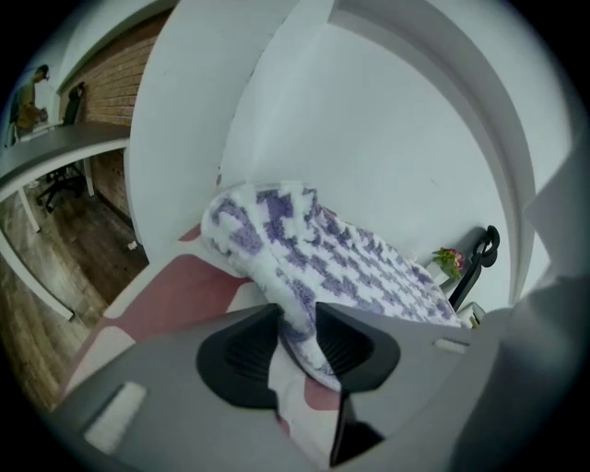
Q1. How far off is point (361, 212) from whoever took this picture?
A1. 46.0 cm

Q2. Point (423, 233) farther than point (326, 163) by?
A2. 6.4 cm

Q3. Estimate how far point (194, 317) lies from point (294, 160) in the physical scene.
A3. 44.7 cm

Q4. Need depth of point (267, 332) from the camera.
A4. 6.5 cm

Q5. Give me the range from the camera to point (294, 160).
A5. 40.6 cm

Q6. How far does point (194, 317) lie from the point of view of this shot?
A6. 7.5 cm

